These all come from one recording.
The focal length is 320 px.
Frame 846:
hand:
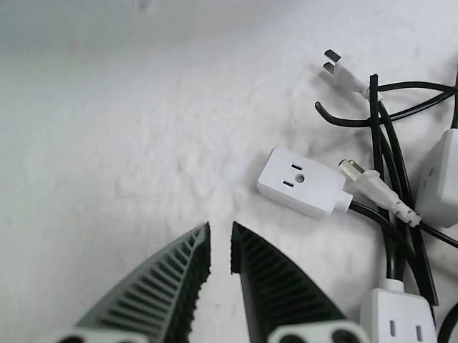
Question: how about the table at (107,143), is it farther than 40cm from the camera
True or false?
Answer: False.

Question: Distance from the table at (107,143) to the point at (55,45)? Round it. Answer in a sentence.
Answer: Measured point to point, the point at (55,45) and the table at (107,143) are 15cm apart.

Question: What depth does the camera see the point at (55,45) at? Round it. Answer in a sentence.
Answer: From the viewpoint of this photo, the point at (55,45) is 34cm away.

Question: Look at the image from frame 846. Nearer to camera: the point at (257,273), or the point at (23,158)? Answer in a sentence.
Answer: Between the point at (257,273) and the point at (23,158), the one that comes first in depth is the point at (257,273).

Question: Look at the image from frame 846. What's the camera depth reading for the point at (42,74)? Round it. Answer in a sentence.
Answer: The distance from the camera to the point at (42,74) is 32cm.

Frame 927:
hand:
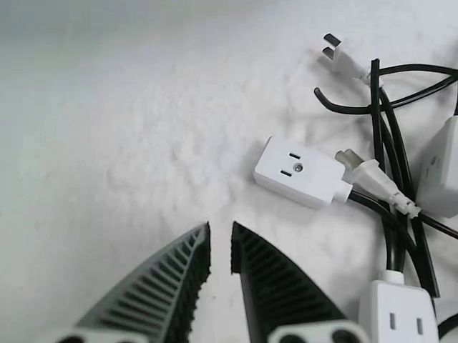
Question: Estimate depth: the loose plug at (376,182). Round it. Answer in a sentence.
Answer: The loose plug at (376,182) lies at roughly 18cm from the camera.

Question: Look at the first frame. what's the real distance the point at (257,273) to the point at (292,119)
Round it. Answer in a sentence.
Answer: The estimated distance from the point at (292,119) to the point at (257,273) is 16cm.

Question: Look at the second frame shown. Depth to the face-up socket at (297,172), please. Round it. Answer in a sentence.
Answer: The image puts the face-up socket at (297,172) at a depth of 19cm.

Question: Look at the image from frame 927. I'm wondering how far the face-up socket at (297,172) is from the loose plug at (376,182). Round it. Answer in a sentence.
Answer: The face-up socket at (297,172) lies at a distance from the loose plug at (376,182) of about 4cm.

